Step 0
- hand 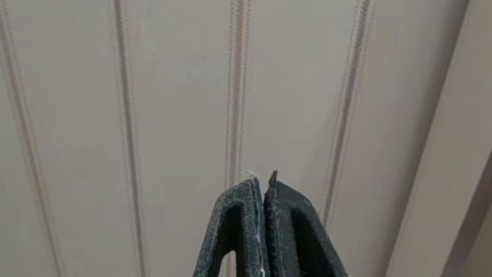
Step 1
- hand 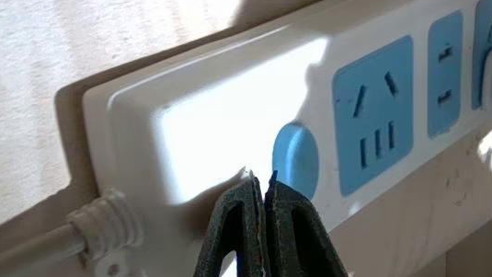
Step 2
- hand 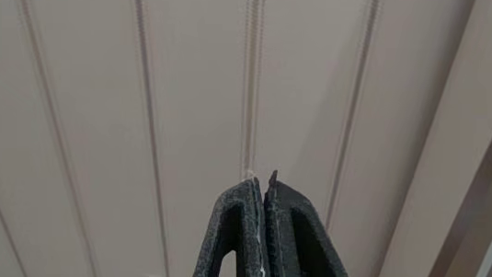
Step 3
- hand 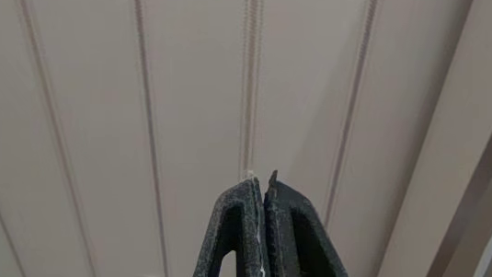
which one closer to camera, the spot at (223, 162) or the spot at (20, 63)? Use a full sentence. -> Depth-wise, of the spot at (223, 162) and the spot at (20, 63), the nearer is the spot at (20, 63).
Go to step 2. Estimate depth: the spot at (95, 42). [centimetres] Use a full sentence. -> The spot at (95, 42) appears at a camera distance of 62.7cm.
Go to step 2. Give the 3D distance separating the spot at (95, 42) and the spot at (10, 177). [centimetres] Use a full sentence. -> In the real scene, the spot at (95, 42) and the spot at (10, 177) are separated by 23.8cm, point to point.
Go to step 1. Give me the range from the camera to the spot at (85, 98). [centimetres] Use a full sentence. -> The estimated depth of the spot at (85, 98) from the camera is 13.1cm.
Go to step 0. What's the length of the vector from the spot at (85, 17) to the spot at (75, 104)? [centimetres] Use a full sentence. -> The direct distance between the spot at (85, 17) and the spot at (75, 104) works out to 9.7cm.
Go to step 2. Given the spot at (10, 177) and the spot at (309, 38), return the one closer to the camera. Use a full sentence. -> Looking at the spot at (10, 177) and the spot at (309, 38), the camera sits closer to the spot at (309, 38).
